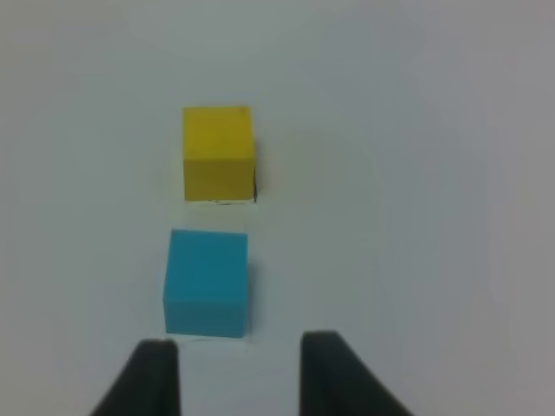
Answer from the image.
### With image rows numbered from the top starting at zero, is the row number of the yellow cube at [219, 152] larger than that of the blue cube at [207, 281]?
No.

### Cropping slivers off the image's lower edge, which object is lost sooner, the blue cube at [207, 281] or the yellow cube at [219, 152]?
The blue cube.

